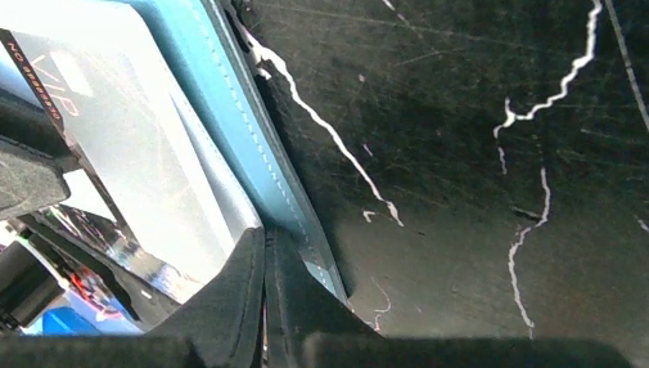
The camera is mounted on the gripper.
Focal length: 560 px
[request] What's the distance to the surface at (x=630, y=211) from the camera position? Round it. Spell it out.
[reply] Eight centimetres.
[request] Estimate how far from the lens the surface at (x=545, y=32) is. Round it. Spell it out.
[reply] Seven centimetres.
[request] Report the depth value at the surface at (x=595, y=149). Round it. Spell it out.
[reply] Eight centimetres.
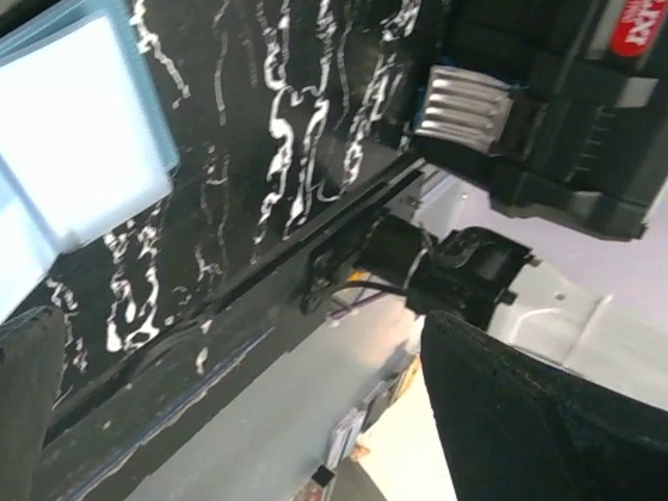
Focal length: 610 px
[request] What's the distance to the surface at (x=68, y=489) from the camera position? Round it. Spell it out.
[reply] Thirty-eight centimetres.
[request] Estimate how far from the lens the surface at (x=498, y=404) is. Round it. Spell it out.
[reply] Eleven centimetres.
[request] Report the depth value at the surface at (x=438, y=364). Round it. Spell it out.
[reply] Fourteen centimetres.
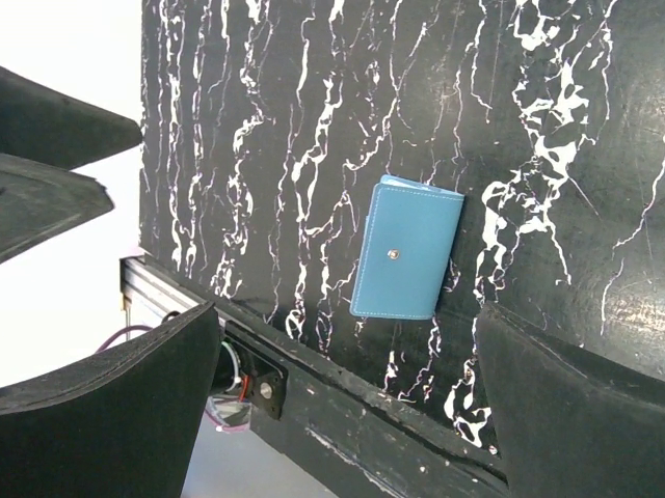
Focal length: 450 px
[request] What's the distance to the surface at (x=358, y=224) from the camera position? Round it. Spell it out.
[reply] Forty-three centimetres.
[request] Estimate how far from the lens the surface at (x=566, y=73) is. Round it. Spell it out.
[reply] Twenty-nine centimetres.
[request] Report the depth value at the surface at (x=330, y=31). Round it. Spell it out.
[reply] Forty-two centimetres.
